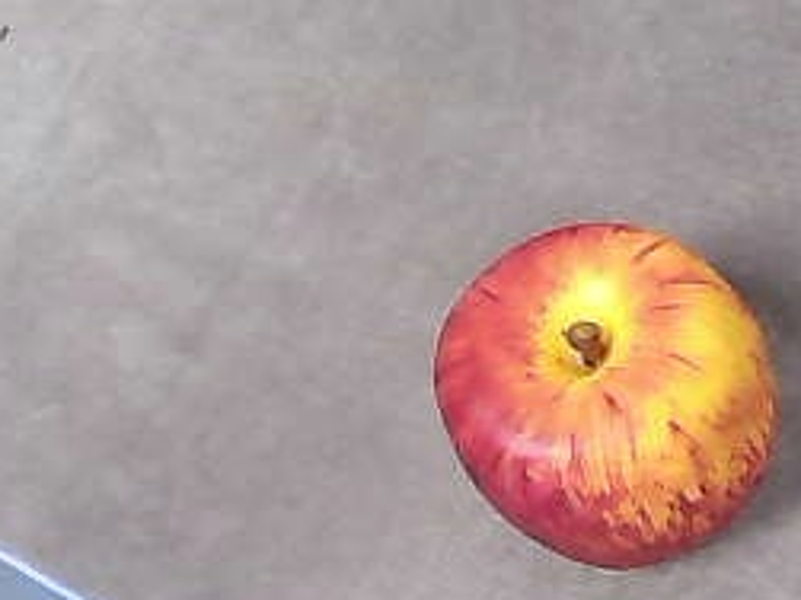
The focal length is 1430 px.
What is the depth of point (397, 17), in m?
0.424
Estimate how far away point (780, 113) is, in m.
0.363
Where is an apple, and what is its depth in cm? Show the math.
Position in the image: (607, 394)
Endpoints: (485, 268), (735, 518)
Span in the image = √((735 - 485)² + (518 - 268)²) = 354 px
True span ≈ 7.6 cm
Distance = focal length × true span / span in the image = 1430 × 7.6 / 354 = 30.7 cm
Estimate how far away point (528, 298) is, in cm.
30.7
